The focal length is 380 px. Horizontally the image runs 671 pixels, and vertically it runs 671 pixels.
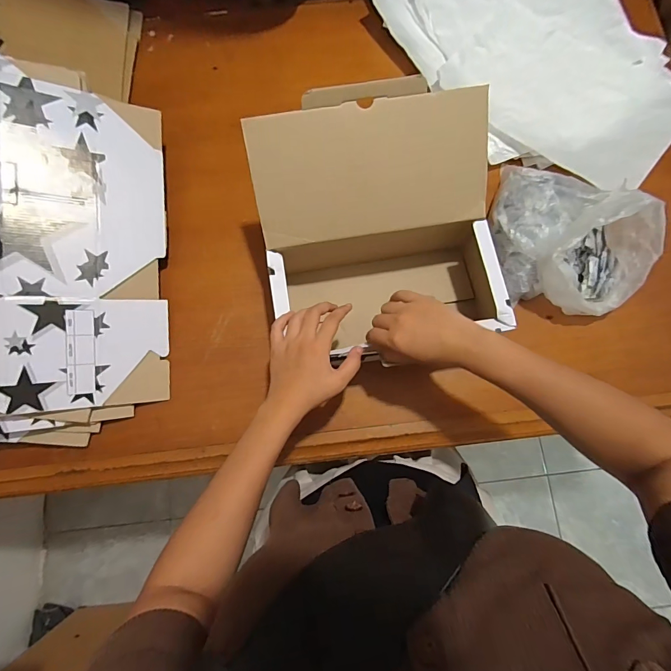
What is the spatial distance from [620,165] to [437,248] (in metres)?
0.279

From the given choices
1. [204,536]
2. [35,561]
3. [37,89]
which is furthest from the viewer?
[35,561]

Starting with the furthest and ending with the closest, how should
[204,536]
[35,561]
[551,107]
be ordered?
[35,561], [551,107], [204,536]

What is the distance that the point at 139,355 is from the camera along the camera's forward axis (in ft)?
1.750

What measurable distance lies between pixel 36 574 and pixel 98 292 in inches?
44.09

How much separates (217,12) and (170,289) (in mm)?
520

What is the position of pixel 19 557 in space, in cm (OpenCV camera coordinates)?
(-88.2, 61.7, 106.8)

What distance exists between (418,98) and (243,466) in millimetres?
437

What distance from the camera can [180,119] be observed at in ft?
2.001

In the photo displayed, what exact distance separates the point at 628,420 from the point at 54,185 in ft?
2.237

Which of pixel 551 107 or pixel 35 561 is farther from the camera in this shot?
pixel 35 561

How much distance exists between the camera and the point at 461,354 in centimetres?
38.9

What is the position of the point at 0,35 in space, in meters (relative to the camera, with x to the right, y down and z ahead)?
(-0.494, -0.442, 0.553)

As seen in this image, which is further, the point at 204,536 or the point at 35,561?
the point at 35,561

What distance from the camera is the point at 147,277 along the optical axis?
0.538 meters

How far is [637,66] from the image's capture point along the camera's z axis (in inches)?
23.14

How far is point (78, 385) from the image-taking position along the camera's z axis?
0.496 metres

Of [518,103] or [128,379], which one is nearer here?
[128,379]

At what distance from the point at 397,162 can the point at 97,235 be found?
40.6 centimetres

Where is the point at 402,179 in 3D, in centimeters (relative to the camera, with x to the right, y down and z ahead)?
(8.2, -19.3, 47.0)

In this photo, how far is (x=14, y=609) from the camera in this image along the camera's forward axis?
3.393 ft

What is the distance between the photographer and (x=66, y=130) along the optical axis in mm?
492

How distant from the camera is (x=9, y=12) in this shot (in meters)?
0.572
